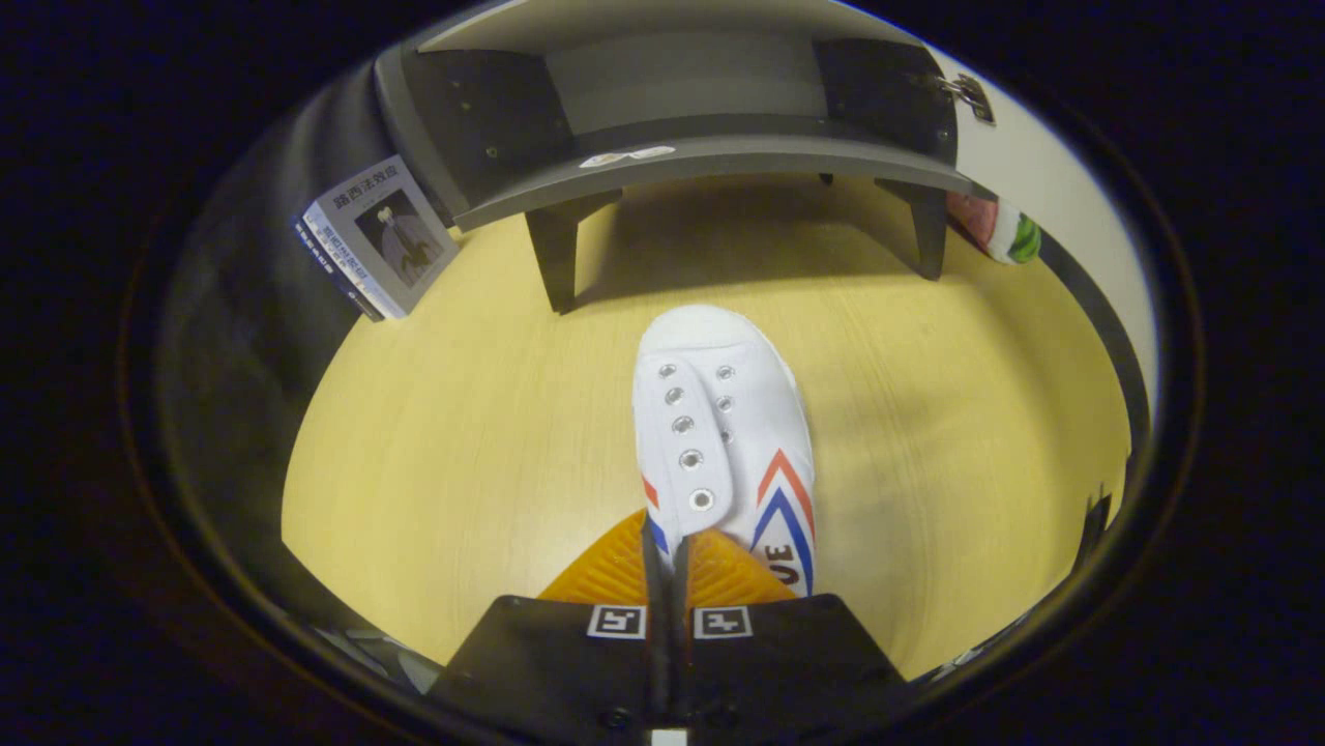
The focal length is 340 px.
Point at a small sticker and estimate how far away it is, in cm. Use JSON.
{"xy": [618, 620], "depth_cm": 6.5}
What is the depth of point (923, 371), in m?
0.175
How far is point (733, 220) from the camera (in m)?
0.294
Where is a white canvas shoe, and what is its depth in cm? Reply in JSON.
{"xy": [725, 454], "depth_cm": 12.9}
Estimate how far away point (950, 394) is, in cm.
16.3
